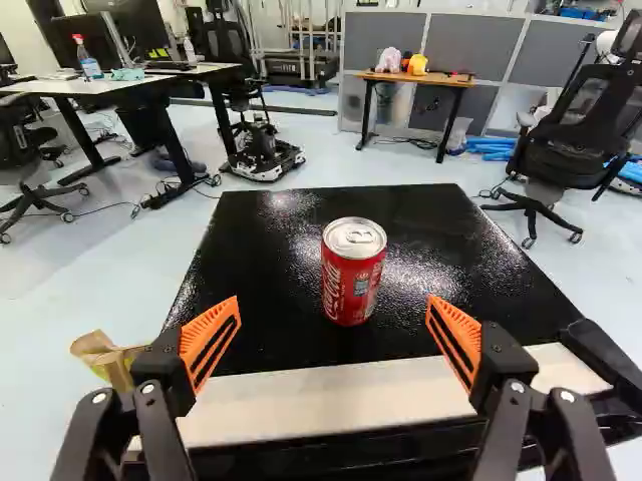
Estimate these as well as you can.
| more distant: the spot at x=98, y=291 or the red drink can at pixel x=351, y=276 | the spot at x=98, y=291 |
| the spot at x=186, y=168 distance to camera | 1884 mm |
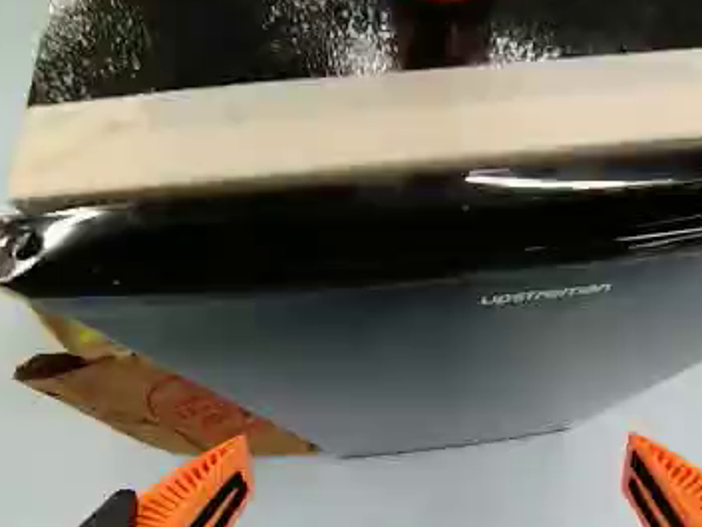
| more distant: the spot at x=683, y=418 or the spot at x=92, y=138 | the spot at x=683, y=418 |
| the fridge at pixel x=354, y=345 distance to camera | 297 mm |
